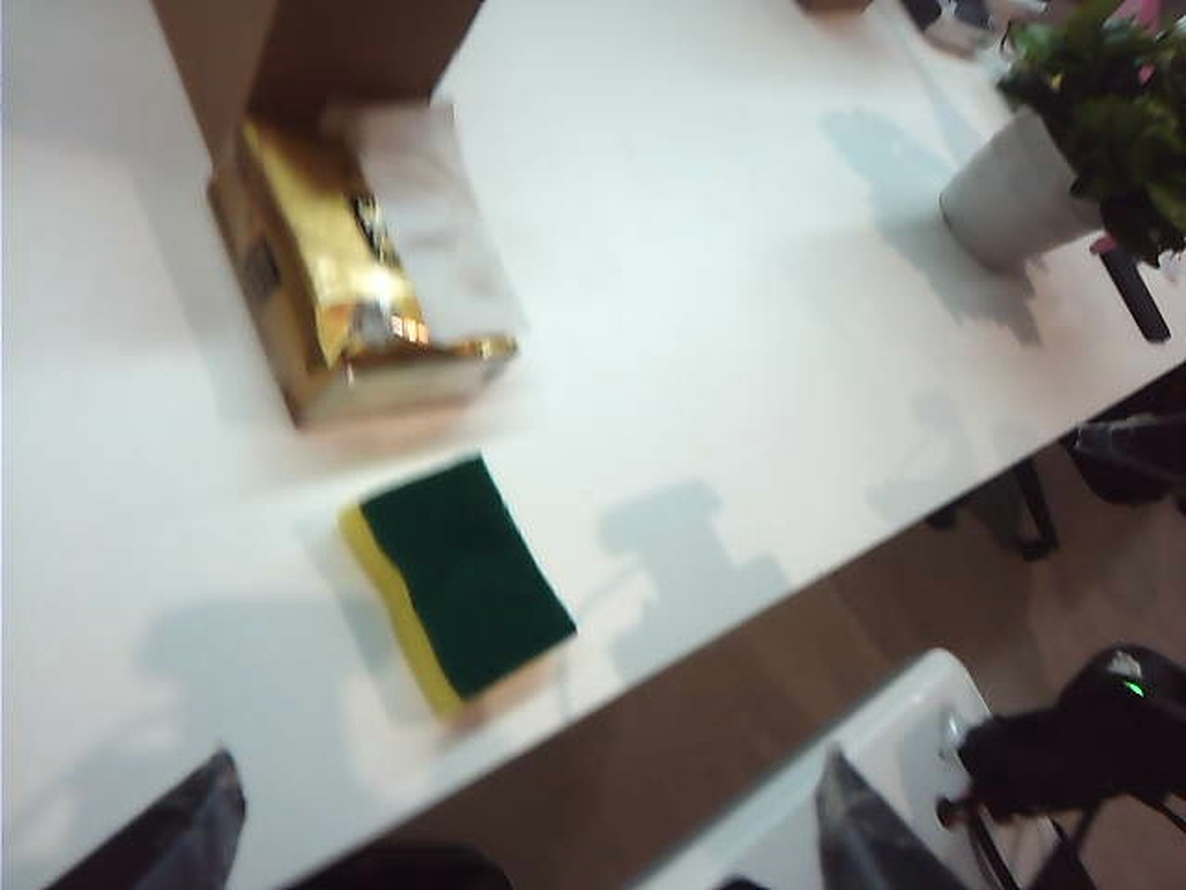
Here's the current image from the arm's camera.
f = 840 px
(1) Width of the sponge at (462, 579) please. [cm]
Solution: Looks like 7.0 cm.
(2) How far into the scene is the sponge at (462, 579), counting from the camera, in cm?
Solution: Around 37.8 cm.
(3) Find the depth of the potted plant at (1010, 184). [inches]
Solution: Around 34.0 in.
